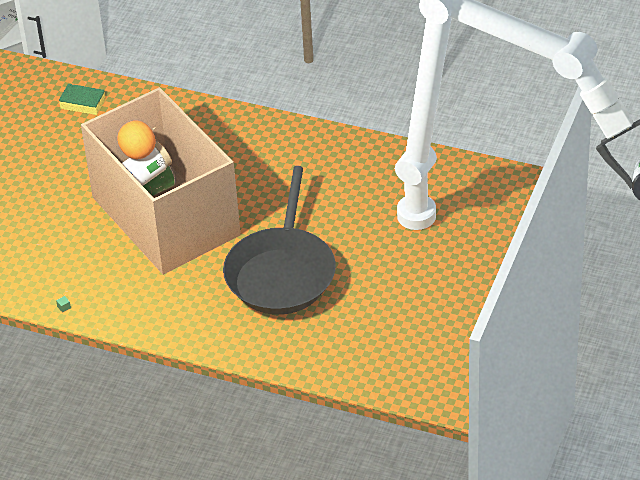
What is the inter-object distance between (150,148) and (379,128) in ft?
5.135

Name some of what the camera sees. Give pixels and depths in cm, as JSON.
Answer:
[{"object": "pan", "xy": [280, 264], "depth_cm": 475.5}]

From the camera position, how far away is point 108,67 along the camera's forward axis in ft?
21.234

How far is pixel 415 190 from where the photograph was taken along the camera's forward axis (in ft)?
15.589

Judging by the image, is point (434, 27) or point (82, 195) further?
point (82, 195)

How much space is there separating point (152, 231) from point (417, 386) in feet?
2.179

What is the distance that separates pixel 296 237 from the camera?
4.774m

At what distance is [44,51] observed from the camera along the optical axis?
5998 millimetres

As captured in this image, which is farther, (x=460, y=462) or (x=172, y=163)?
(x=460, y=462)

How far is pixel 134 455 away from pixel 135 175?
36.43 inches

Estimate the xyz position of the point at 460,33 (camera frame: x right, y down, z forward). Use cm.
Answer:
(41.4, -60.8, 651.1)

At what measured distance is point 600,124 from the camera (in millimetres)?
4363

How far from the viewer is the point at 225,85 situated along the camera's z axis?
6.393m

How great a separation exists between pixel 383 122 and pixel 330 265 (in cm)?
160.0

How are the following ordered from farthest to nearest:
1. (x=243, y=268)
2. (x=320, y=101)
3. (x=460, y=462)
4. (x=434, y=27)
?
(x=320, y=101) → (x=460, y=462) → (x=243, y=268) → (x=434, y=27)

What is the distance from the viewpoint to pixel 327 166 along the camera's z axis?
4970mm

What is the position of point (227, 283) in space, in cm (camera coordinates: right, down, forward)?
(-19.5, 9.2, 466.5)

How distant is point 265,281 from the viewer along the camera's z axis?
4.721 metres
